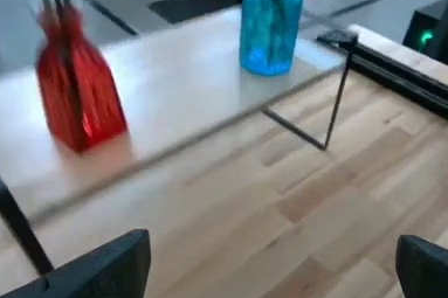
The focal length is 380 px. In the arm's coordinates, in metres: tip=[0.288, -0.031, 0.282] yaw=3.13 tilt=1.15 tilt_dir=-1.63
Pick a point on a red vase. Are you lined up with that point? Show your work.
Red vase: at (84, 115)
Where the gripper would land if lowered straight down: below the image
Offset right in the image ≈ -0.132 m
Offset up in the image ≈ 0.194 m
Image right, in the arm's axes = (cos(yaw), sin(yaw)) = (cos(3.13), sin(3.13)) = (-1.000, 0.012)
Image up, in the arm's axes = (-sin(yaw), cos(yaw)) = (-0.012, -1.000)
Move = offset right · image right + offset up · image up = -0.132 · (-1.000, 0.012) + 0.194 · (-0.012, -1.000) = (0.130, -0.196) m
Target = tip + move = (0.288, -0.031) + (0.130, -0.196) = (0.418, -0.227) m
Distance to move = √(0.130² + (-0.196)²) = 0.235 m
Lined up (within 0.02 m)? 0.235 ≥ 0.02, so no
